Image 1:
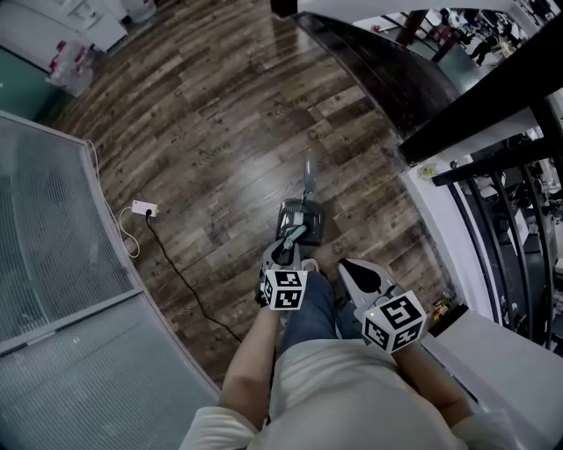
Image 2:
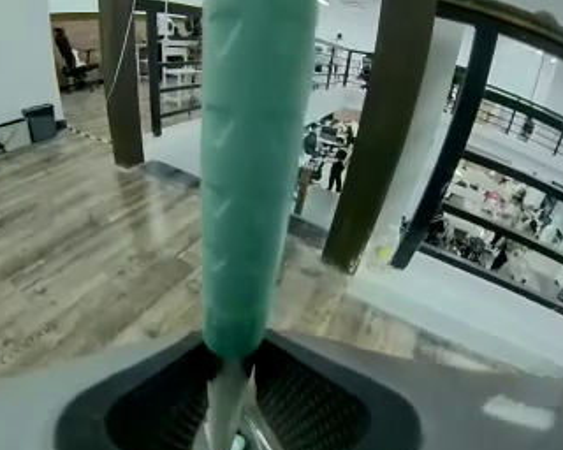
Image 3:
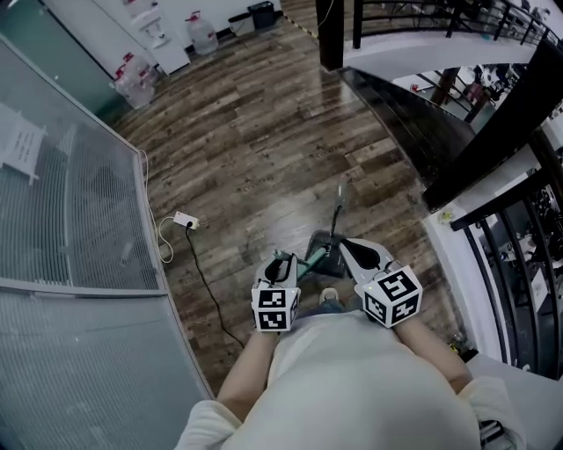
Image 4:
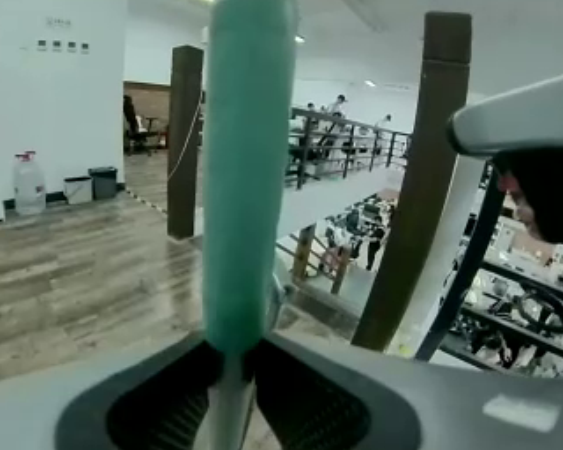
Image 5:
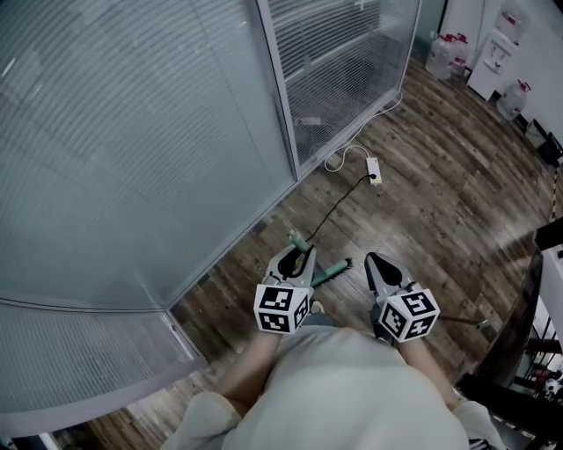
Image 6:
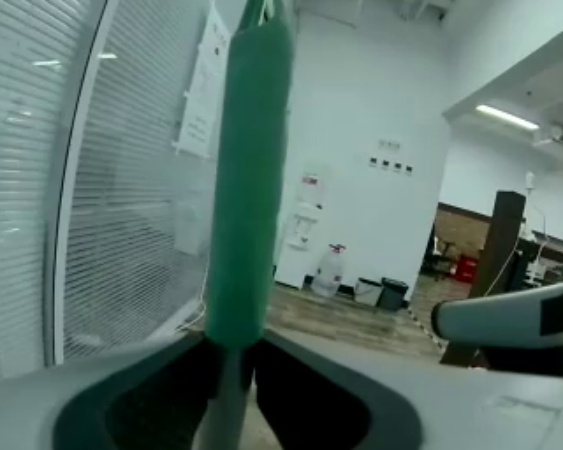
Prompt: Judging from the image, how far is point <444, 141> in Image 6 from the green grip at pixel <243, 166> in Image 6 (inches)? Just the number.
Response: 131.0

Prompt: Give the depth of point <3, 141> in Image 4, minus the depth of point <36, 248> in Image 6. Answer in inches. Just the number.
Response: 35.0

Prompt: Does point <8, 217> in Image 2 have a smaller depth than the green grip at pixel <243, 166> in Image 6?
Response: no

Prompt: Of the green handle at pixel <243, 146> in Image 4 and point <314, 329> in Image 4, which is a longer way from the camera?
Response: point <314, 329> in Image 4

